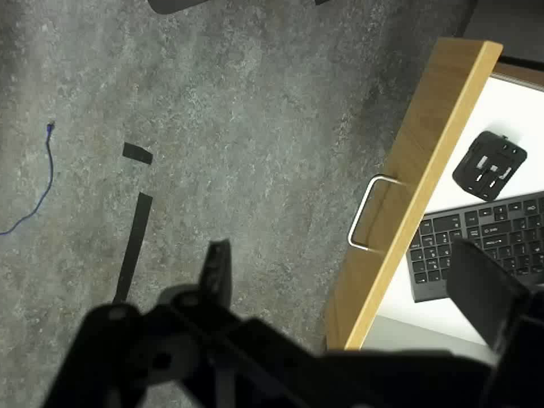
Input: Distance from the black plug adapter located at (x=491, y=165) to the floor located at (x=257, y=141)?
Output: 0.87 metres
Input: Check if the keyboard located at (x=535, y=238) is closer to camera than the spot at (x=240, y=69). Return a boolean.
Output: true
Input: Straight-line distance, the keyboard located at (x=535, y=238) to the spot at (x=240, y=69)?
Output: 0.91 metres
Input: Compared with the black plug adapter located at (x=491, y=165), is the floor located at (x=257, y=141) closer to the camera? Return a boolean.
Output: false
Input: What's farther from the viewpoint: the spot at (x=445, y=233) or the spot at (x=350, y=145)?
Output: the spot at (x=350, y=145)
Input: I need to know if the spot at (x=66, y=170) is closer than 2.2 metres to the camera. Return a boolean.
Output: true
